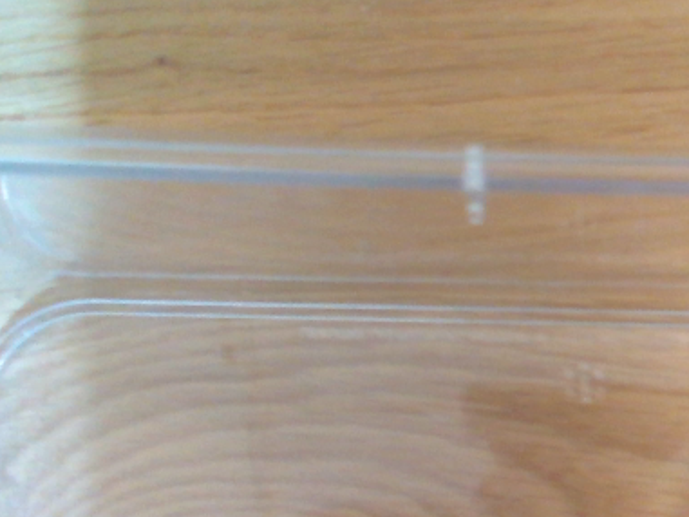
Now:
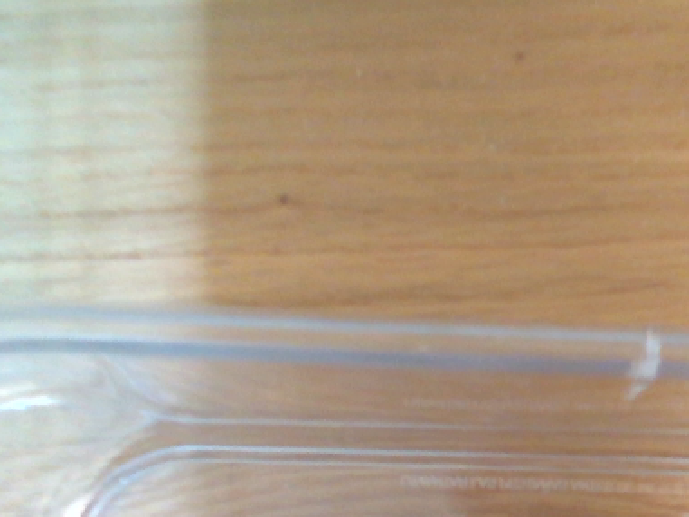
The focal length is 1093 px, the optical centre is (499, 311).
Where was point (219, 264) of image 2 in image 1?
[100, 127]
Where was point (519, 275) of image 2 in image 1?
[395, 133]
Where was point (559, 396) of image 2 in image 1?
[436, 250]
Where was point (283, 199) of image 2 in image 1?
[161, 62]
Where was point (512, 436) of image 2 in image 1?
[390, 289]
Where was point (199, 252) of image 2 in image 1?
[81, 112]
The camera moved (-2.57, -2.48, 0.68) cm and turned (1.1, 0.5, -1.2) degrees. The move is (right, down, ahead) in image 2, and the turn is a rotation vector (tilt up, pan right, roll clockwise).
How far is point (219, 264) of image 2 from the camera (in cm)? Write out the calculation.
Match in image 1: (100, 127)
Lens distortion: small
Corrected for the turn = (100, 127) rotated by (-1.1, -0.5, 1.2) degrees = (94, 140)
Disparity in x = 94 − 219 = -125 px
Pixels from centre = 94 − 499 = -405 px
Depth = (focal length × move right − pixels from centre × move ahead) / disparity = (1093 × (-2.57) − (-405) × 0.68) / (-125) = (-2809.01 − (-275.4)) / (-125) = -2533.61 / (-125) = 20.3 cm
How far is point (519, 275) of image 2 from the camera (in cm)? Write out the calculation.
Match in image 1: (395, 133)
Lens distortion: small
Corrected for the turn = (395, 133) rotated by (-1.1, -0.5, 1.2) degrees = (389, 152)
Disparity in x = 389 − 519 = -130 px
Pixels from centre = 389 − 499 = -110 px
Depth = (focal length × move right − pixels from centre × move ahead) / disparity = (1093 × (-2.57) − (-110) × 0.68) / (-130) = (-2809.01 − (-74.8)) / (-130) = -2734.21 / (-130) = 21.0 cm
